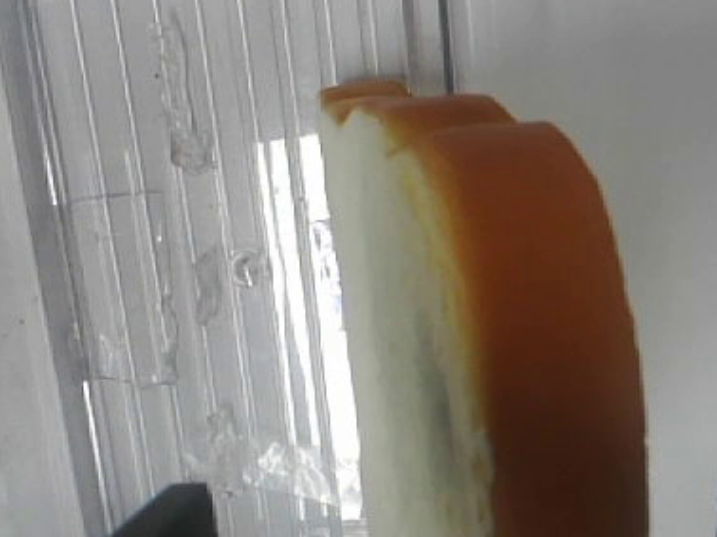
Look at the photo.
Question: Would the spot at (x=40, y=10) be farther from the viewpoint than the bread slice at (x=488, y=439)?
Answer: yes

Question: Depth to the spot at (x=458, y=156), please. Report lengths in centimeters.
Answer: 12.3 centimeters

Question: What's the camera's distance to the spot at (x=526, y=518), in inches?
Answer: 4.3 inches

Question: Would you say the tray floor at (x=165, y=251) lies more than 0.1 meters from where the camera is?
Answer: yes

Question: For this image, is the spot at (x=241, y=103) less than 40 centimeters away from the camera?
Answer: yes

